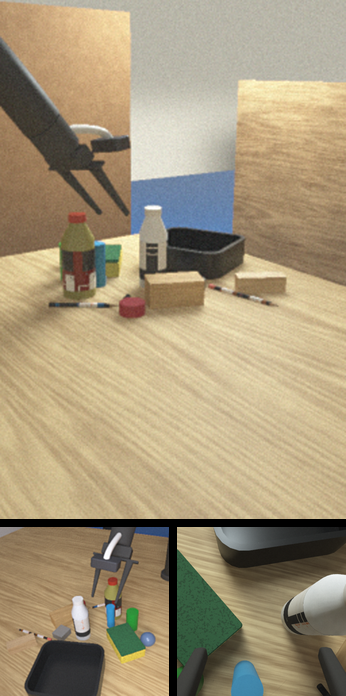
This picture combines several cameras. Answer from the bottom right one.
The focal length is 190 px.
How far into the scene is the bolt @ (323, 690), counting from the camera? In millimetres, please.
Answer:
224 mm.
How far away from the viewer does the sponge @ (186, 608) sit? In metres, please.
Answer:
0.192 m.
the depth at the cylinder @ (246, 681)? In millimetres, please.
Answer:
149 mm.
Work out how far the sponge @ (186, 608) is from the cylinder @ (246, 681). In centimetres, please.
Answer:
9.8 cm.
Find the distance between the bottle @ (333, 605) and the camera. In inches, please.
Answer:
4.8 in.
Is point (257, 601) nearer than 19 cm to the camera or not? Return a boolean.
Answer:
False
